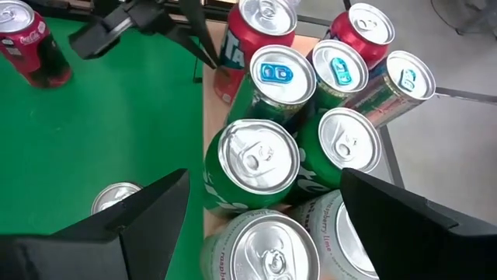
**To crop this photo so the red cola can seen at (29,50) is cut out but the red strawberry soda can seen at (361,27) stays in, which side should be trimmed: right or left?**
left

**If this image were projected onto a thin translucent screen, which side of the green can seen at (251,164) would the red cola can seen at (29,50) seem to be on, right or left, to someone standing behind the screen?**
right

**If y increases upward from the bottom of the image, is the y of the red cola can seen at (29,50) minus the y of the green can seen at (251,164) negative or positive?**
positive

**To touch the red cola can seen at (29,50), would the camera have to travel farther than the green can seen at (251,164) is from it?**
yes

**After turning the printed photo 180 degrees, which side of the green can seen at (251,164) is the red strawberry soda can seen at (361,27) on, left or right?**
left

